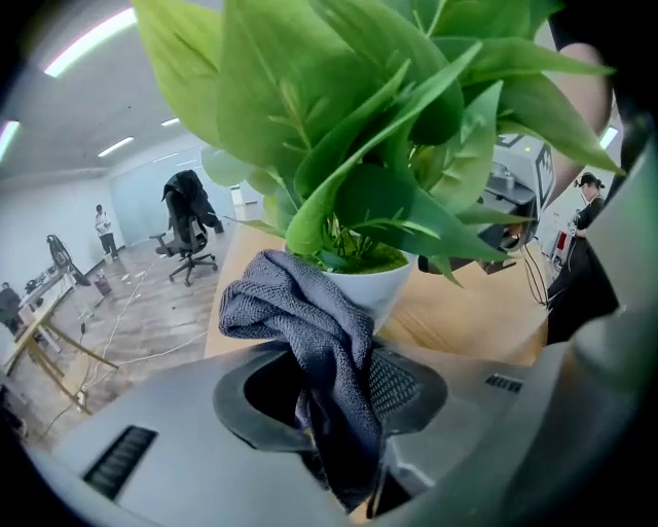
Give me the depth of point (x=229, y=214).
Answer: Close to 414.7 cm.
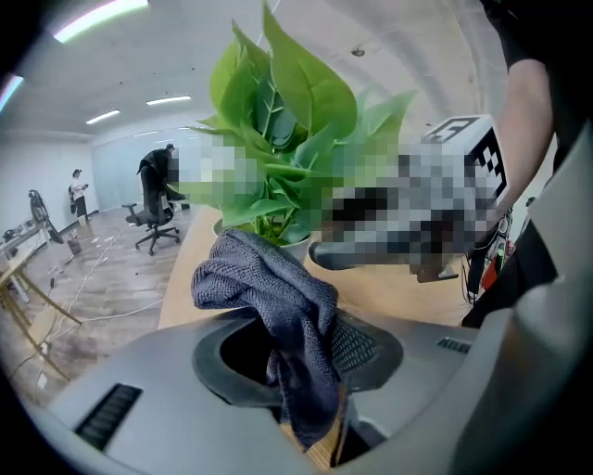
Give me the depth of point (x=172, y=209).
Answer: Close to 142.0 cm.
